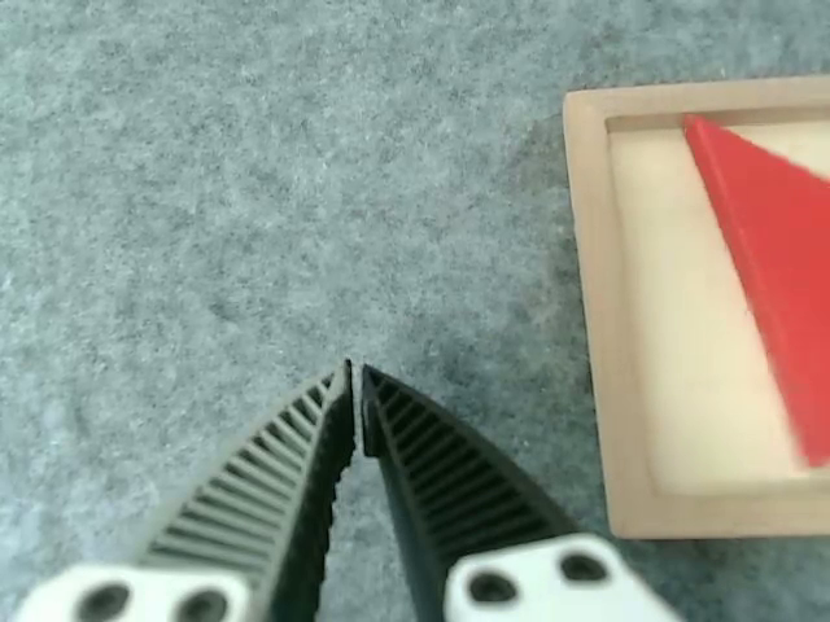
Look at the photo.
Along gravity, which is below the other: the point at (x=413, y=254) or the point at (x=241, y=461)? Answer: the point at (x=413, y=254)
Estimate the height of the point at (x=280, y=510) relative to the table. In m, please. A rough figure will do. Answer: roughly 0.07m
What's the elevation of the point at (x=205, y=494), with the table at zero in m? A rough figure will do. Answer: roughly 0.06m
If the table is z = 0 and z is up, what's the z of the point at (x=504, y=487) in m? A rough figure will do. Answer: roughly 0.06m
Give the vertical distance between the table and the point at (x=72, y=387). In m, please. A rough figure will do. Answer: roughly 0.00m
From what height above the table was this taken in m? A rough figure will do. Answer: roughly 0.16m
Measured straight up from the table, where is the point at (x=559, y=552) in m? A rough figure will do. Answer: roughly 0.08m
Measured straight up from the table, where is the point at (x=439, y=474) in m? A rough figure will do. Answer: roughly 0.06m
